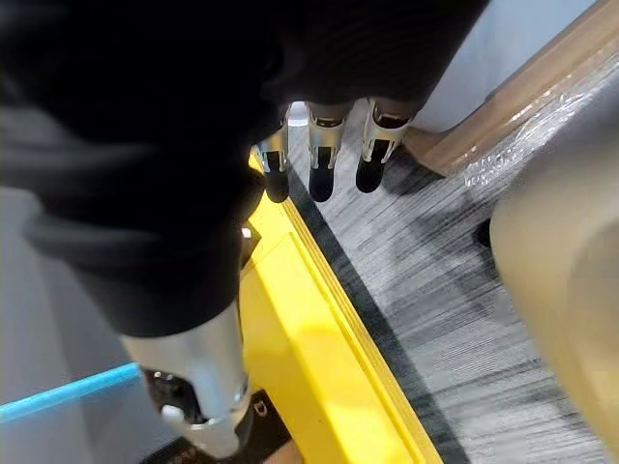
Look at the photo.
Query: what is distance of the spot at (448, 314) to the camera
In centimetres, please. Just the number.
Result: 55.5
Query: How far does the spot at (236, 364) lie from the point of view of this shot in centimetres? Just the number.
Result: 9.2
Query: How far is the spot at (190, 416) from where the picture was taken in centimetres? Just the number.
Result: 9.1
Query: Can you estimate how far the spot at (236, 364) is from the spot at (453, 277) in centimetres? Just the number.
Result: 55.0
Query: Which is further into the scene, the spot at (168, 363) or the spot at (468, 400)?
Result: spot at (468, 400)
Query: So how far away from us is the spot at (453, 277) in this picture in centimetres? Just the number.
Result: 54.8
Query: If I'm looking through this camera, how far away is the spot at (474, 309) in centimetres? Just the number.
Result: 52.8
